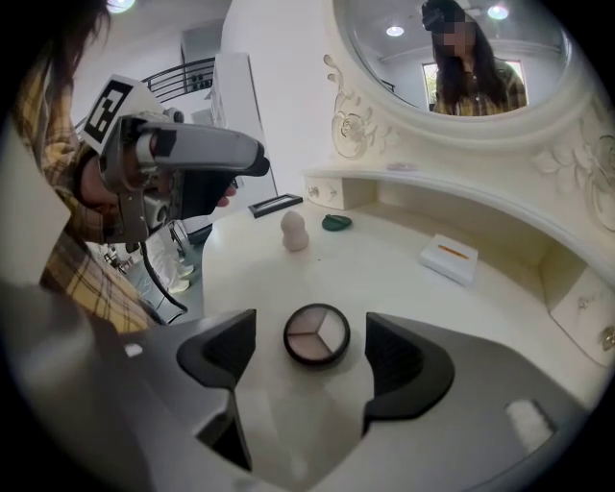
How wide do my fingers need to spread to hold the pink makeup sponge at (x=293, y=231)? Use cm. Roughly is fine. Answer in a sentence.
Side to side, the width of the pink makeup sponge at (x=293, y=231) is about 3 cm.
What depth would a depth sensor at the camera report for the round eyeshadow compact at (x=315, y=334)? Use cm. Roughly is fine. Answer in a sentence.
Relative to the camera, the round eyeshadow compact at (x=315, y=334) sits at a depth of 10 cm.
Okay, and how long is the pink makeup sponge at (x=293, y=231)? Use cm. Roughly is fine. Answer in a sentence.
The estimated length of the pink makeup sponge at (x=293, y=231) is 6 cm.
What's the distance to the pink makeup sponge at (x=293, y=231) from the camera position? Use cm. Roughly is fine. Answer in a sentence.
Measured from the camera, the pink makeup sponge at (x=293, y=231) is 20 cm away.
